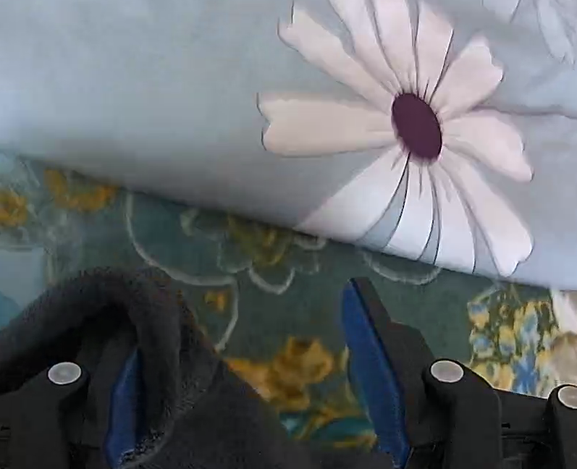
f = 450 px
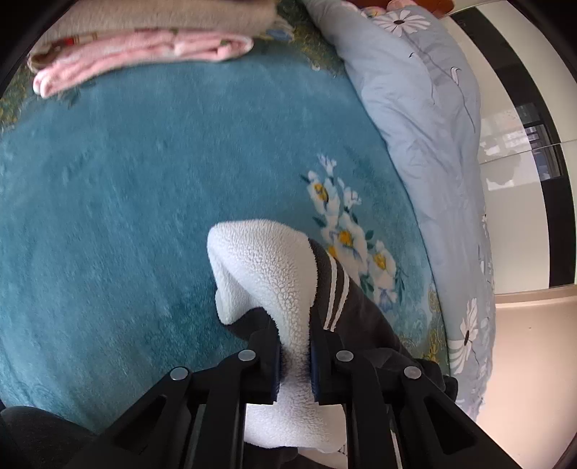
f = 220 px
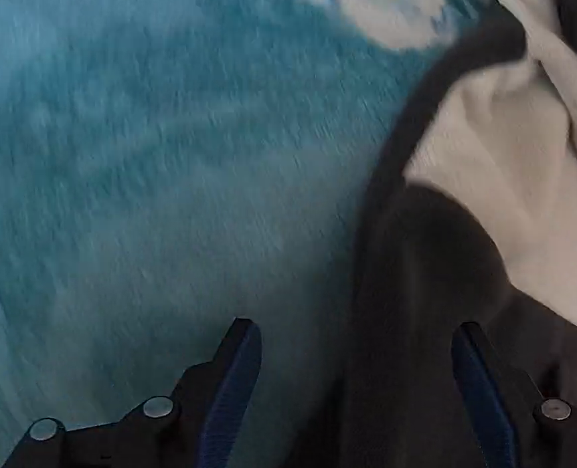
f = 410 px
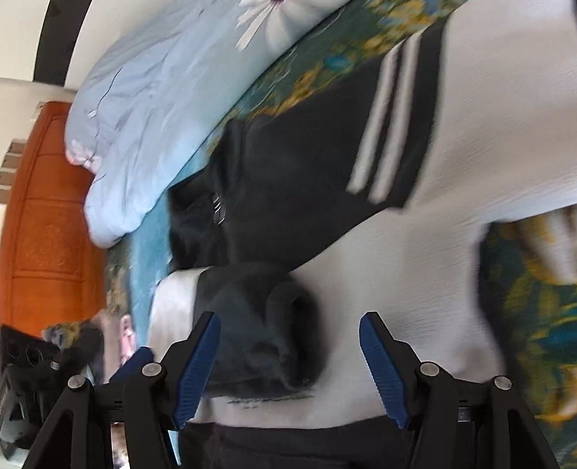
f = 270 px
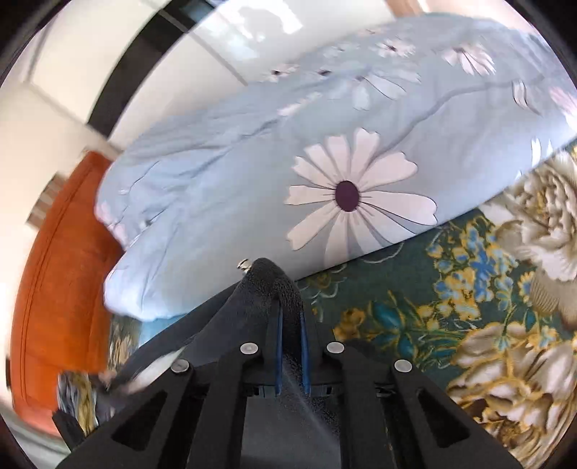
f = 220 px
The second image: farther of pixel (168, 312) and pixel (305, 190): Pixel (305, 190).
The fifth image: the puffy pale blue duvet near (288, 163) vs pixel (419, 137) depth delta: 13.1 cm.
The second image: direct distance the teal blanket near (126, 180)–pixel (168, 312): 12.7 cm.
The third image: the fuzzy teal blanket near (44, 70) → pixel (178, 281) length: 9.3 cm.
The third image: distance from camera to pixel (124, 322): 13.7 cm.
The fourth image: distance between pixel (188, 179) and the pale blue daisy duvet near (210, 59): 19.4 cm.
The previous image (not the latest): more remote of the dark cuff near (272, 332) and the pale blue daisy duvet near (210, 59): The pale blue daisy duvet.
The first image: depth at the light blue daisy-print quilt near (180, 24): 21.3 cm.
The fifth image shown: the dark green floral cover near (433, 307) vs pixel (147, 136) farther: Pixel (147, 136).
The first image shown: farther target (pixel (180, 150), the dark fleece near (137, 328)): Pixel (180, 150).
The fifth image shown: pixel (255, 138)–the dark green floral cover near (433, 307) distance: 45.1 cm.
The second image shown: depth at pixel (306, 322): 10.6 cm.
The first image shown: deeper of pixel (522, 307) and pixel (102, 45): Pixel (522, 307).
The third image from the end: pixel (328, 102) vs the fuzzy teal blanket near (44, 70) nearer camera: The fuzzy teal blanket near (44, 70).
